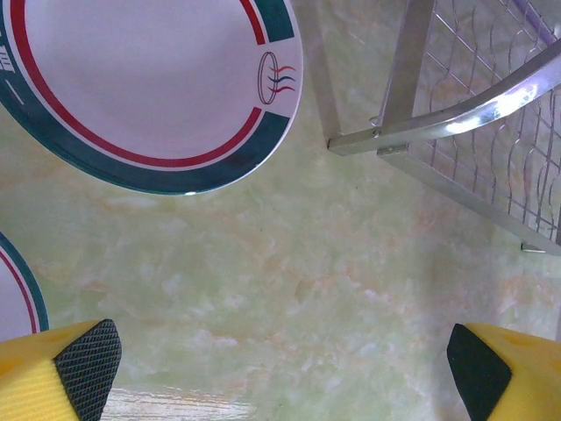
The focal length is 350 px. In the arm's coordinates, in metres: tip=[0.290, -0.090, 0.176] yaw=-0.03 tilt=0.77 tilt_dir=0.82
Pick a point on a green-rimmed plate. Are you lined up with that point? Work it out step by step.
Green-rimmed plate: pixel (149, 79)
Going straight down, the gripper lands at: (155, 261)
Error right in the image ≈ -0.010 m
Error up in the image ≈ 0.120 m
Image right, in the arm's axes = (cos(yaw), sin(yaw)) = (cos(-0.03), sin(-0.03)) = (1.000, -0.030)
Image up, in the arm's axes = (-sin(yaw), cos(yaw)) = (0.030, 1.000)
Move = error right * image right + error up * image up = -0.010 * (1.000, -0.030) + 0.120 * (0.030, 1.000) = (-0.006, 0.120) m
New position = tip + move = (0.290, -0.090) + (-0.006, 0.120) = (0.284, 0.030) m
Distance to move = sqrt((-0.006)^2 + 0.120^2) = 0.120 m
Lined up (within 0.02 m)? 0.120 >= 0.02, so no
